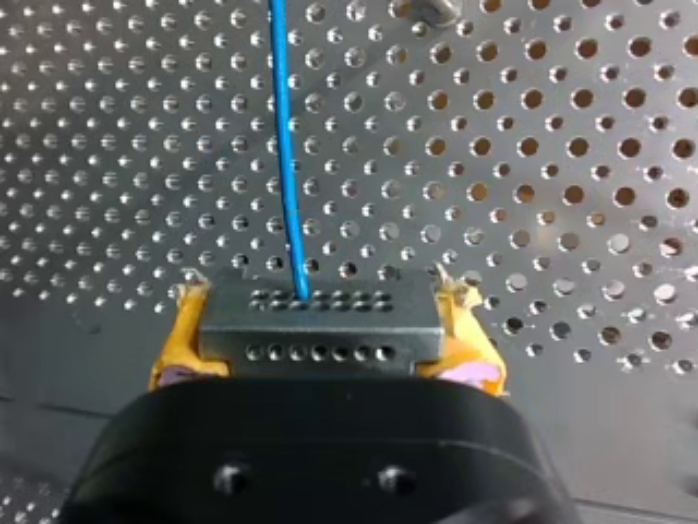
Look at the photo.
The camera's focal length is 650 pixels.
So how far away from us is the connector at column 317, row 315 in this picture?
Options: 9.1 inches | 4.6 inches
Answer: 4.6 inches
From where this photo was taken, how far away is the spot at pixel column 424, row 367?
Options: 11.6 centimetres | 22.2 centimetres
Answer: 11.6 centimetres
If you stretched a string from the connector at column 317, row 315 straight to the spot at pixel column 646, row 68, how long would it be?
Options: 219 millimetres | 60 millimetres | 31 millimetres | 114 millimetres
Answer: 219 millimetres
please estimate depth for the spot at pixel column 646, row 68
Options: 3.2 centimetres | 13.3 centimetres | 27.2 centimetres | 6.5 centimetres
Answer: 27.2 centimetres
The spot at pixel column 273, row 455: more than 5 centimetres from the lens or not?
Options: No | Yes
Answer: Yes
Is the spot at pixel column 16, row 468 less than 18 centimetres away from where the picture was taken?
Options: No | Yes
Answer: No
